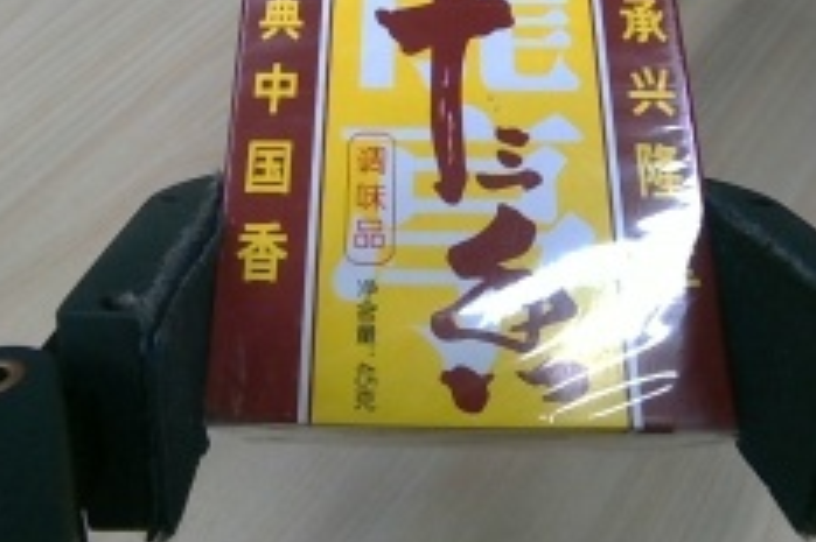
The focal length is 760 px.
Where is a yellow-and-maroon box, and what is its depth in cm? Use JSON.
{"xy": [467, 277], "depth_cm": 8.6}
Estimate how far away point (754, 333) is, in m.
0.08
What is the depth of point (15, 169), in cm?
24.1
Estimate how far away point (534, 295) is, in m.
0.09
